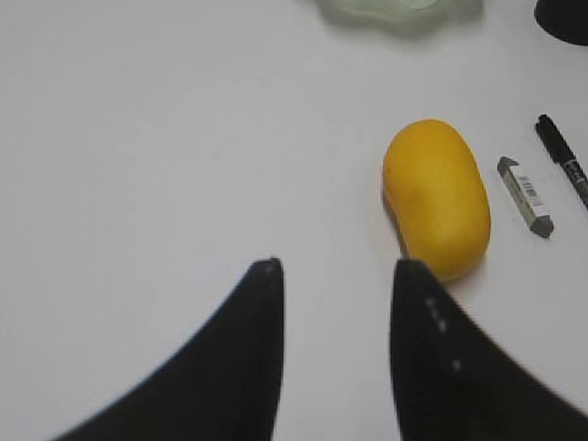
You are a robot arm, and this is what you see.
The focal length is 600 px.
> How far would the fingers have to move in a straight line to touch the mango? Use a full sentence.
The distance separating the mango from the fingertips is 26 centimetres.
